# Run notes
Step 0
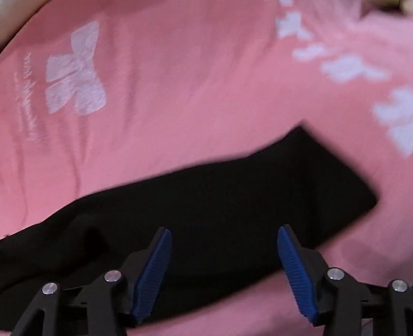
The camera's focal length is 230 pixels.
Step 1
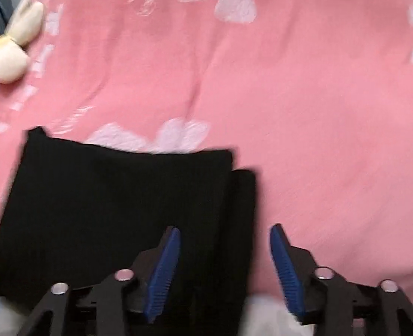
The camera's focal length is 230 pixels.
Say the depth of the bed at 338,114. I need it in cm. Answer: approx. 28.6 cm
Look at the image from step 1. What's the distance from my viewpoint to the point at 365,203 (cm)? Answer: approx. 19.1 cm
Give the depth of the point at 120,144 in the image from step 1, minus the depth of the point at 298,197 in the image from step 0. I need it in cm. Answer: 13.3 cm
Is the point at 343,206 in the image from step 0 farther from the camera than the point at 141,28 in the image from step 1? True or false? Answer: false
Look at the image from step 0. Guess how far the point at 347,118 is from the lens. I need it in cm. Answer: approx. 22.1 cm
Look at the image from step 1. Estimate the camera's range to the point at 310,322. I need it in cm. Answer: approx. 6.0 cm
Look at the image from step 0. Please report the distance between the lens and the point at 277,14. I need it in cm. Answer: approx. 48.6 cm
